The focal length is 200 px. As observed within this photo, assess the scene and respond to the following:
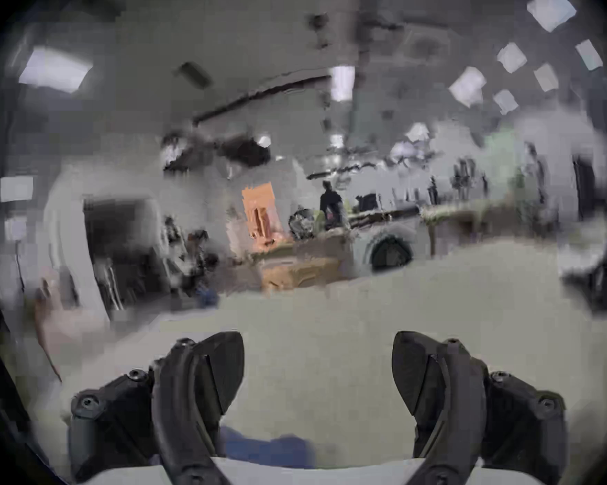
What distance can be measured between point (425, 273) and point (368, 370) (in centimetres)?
68.8

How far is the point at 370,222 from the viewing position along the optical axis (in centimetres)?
140.7

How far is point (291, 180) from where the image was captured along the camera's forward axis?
6294mm

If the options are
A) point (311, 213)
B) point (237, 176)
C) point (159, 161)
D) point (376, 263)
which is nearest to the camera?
point (376, 263)

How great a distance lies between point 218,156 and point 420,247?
21.636 ft

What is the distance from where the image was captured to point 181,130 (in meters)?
4.329

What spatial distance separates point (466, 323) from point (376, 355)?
290 millimetres

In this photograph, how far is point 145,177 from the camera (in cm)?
364.5

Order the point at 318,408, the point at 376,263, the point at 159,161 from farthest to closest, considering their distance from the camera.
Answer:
the point at 159,161 > the point at 376,263 > the point at 318,408

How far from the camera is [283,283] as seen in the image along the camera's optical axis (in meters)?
1.568

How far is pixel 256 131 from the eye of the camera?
4.882 meters

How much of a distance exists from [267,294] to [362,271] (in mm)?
832

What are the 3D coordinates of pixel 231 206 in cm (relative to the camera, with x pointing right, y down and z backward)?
(-240.6, -119.7, -622.2)

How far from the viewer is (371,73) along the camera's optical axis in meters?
3.042

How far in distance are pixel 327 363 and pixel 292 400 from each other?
5.25 inches

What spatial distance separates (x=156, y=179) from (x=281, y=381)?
555.0cm

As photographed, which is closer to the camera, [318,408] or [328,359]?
[318,408]

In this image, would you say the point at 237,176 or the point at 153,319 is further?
the point at 237,176

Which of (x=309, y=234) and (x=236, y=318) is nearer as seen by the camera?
(x=236, y=318)

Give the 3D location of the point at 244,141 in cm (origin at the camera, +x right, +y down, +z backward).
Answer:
(-165.8, -280.5, -491.3)

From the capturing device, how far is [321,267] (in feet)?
5.869

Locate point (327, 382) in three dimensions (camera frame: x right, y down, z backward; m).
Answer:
(0.046, 0.292, -0.344)

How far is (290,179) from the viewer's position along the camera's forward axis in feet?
20.629
